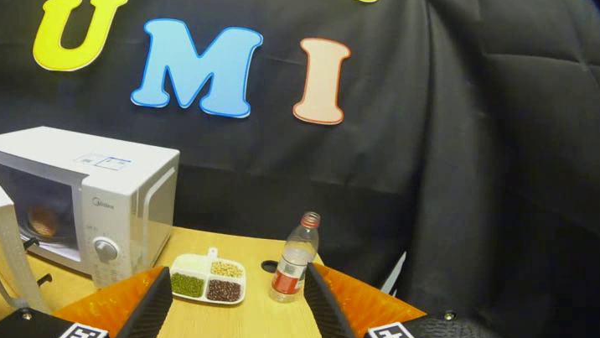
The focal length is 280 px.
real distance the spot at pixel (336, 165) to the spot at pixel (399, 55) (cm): 45.5
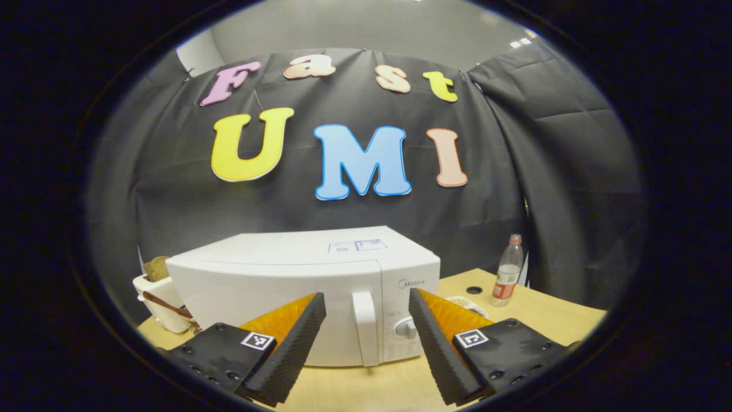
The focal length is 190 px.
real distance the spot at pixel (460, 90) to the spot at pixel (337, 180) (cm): 103.0
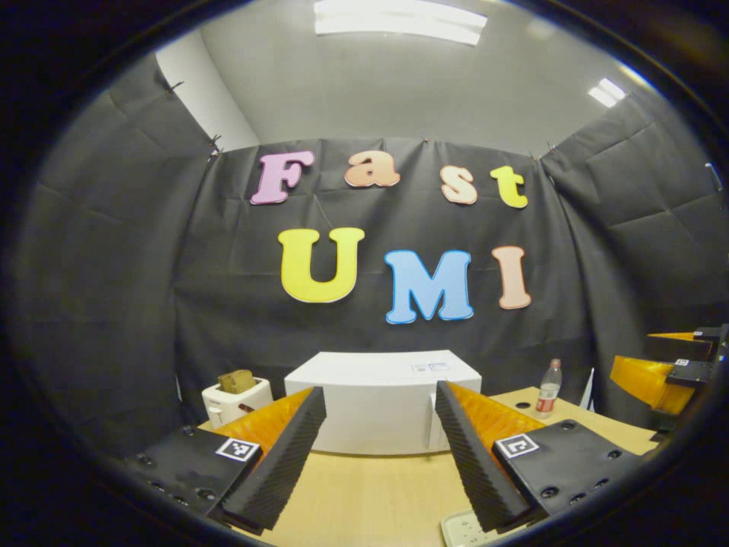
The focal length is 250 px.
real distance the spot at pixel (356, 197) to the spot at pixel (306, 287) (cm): 51.1
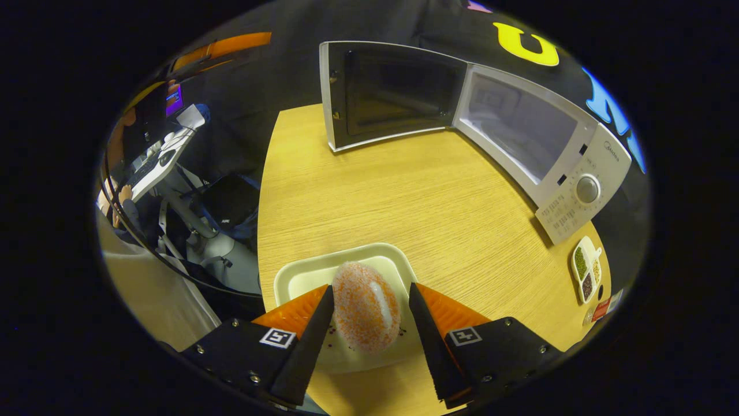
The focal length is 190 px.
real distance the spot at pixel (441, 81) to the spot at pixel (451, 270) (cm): 41.4
